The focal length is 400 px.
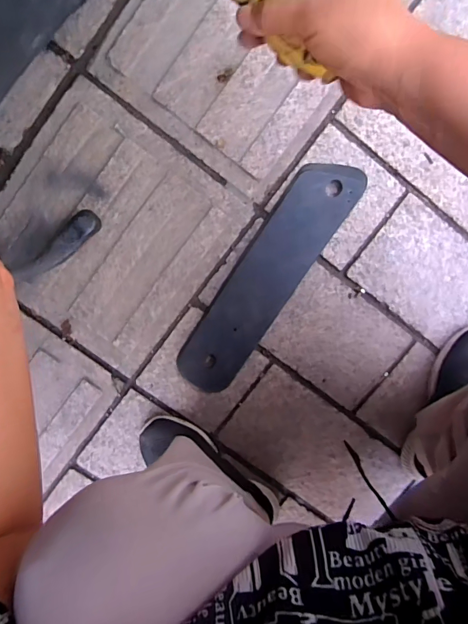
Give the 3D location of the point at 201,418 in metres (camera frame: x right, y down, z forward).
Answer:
(-0.049, 0.160, 0.599)

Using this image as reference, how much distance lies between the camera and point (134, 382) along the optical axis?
59.1 cm

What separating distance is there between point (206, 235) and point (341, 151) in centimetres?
22.1

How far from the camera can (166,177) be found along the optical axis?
542mm

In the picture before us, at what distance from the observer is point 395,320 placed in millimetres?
600

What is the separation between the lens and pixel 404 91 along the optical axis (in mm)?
247

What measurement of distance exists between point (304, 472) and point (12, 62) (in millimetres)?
626

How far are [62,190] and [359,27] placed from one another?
43.2 centimetres

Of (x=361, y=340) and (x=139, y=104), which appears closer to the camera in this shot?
(x=139, y=104)

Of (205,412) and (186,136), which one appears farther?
(205,412)

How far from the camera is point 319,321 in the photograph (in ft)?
1.94

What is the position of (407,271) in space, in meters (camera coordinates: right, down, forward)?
(0.256, -0.060, 0.586)

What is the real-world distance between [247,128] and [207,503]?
467 mm

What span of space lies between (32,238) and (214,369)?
315 millimetres

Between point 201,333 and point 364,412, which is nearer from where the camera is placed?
point 201,333

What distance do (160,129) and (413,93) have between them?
1.228 ft

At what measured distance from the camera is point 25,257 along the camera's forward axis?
54.7 cm

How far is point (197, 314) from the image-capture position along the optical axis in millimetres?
578

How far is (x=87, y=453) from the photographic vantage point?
1.982ft

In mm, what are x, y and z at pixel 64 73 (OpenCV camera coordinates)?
(-225, -317, 515)

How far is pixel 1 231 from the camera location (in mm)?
539
